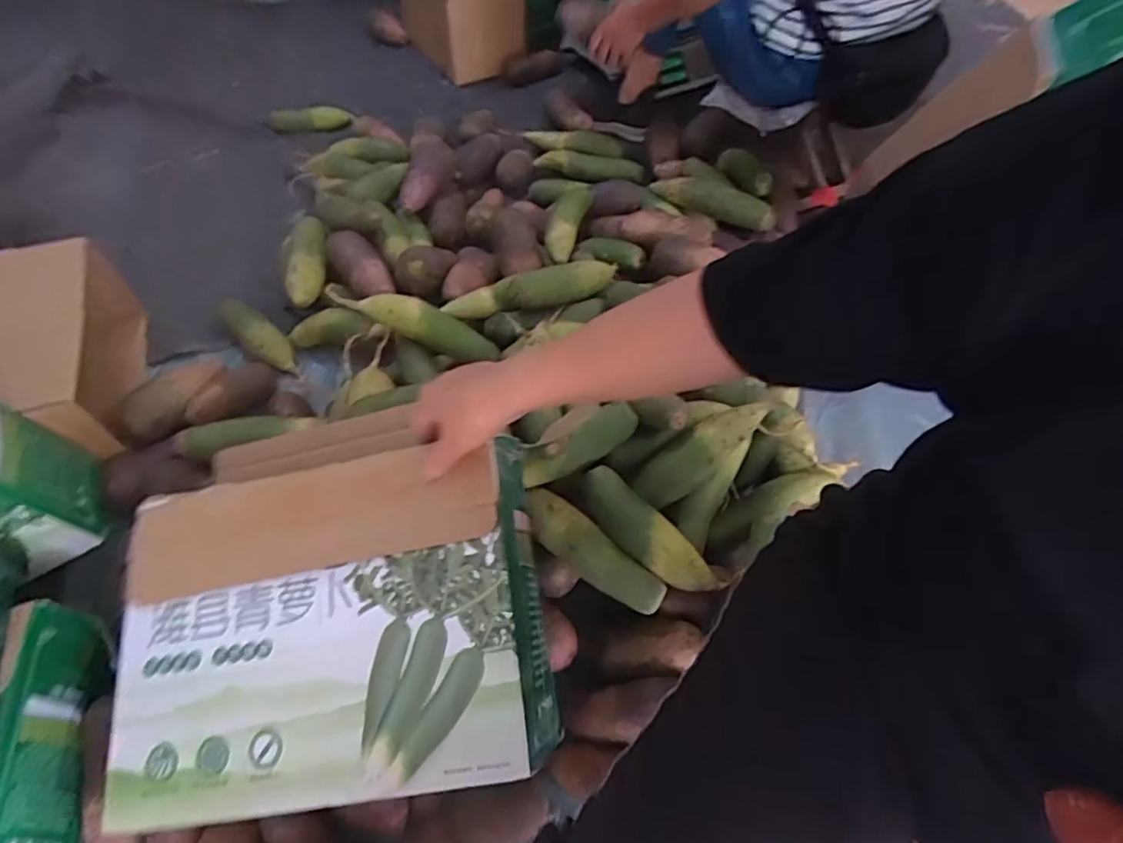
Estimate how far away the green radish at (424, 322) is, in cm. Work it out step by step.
Endpoints: (329, 289), (478, 361)
Actual size ~ 23.4 cm
Size in the image = sqrt((478 - 329)**2 + (361 - 289)**2) = 165 px
Focal length ~ 600 px
Depth = focal length * actual size / size in the image = 600 * 23.4 / 165 = 85.1 cm
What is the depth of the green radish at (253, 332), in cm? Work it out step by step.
Endpoints: (221, 303), (297, 373)
Actual size ~ 17.0 cm
Size in the image = sqrt((297 - 221)**2 + (373 - 303)**2) = 103 px
Depth = focal length * actual size / size in the image = 600 * 17.0 / 103 = 99.0 cm
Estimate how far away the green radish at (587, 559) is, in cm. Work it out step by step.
Endpoints: (525, 499), (658, 610)
Actual size ~ 20.0 cm
Size in the image = sqrt((658 - 525)**2 + (610 - 499)**2) = 173 px
Depth = focal length * actual size / size in the image = 600 * 20.0 / 173 = 69.4 cm
